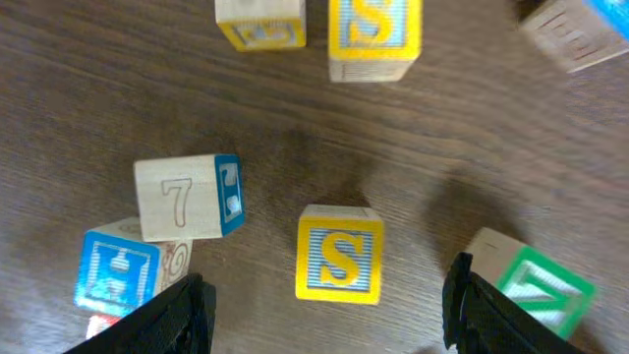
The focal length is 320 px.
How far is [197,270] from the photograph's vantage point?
148 millimetres

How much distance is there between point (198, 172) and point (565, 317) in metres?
0.14

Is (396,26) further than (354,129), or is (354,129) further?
(354,129)

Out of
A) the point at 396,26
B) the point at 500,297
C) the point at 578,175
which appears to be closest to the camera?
the point at 500,297

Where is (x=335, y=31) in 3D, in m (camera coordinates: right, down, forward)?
(0.008, -0.049, 0.109)

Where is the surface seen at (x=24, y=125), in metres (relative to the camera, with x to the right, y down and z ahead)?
(-0.137, -0.024, 0.150)

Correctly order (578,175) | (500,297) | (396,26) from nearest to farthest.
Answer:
(500,297) → (396,26) → (578,175)

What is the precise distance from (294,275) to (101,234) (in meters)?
0.08

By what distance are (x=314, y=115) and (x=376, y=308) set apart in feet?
0.30

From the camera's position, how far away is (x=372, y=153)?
0.462 ft

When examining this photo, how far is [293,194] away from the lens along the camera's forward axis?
144 mm

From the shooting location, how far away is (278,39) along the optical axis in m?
0.13

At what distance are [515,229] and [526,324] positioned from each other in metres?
0.09

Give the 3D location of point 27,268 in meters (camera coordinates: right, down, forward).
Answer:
(-0.138, 0.045, 0.153)

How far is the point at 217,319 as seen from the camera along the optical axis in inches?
5.86

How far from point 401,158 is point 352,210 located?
0.111ft

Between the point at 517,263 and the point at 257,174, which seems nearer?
the point at 517,263

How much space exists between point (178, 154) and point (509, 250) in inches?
5.56

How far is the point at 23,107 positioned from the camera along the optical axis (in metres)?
0.15

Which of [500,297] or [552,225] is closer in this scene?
[500,297]

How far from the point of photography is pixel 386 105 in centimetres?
14.0

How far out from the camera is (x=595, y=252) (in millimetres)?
137

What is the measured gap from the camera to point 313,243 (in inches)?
4.43
